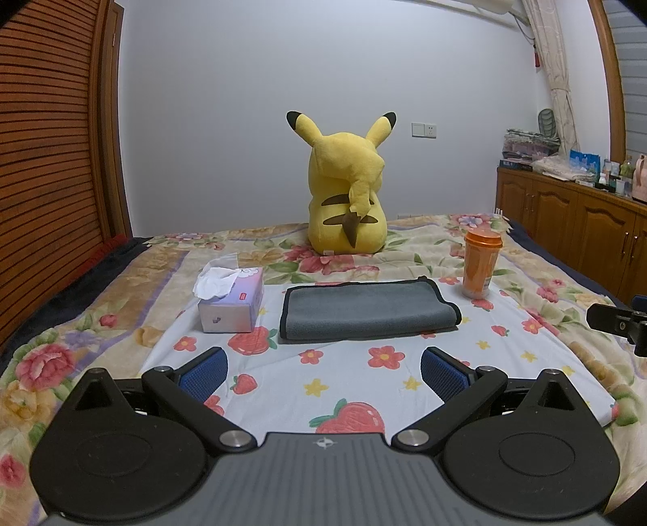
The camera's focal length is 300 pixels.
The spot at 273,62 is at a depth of 144 cm.
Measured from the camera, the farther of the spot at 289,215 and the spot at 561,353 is the spot at 289,215.
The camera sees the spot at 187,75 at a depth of 140 cm.
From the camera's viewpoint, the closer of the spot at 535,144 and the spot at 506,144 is the spot at 535,144.
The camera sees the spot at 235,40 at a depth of 134 cm.
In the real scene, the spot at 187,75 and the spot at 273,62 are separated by 55 cm, point to point.
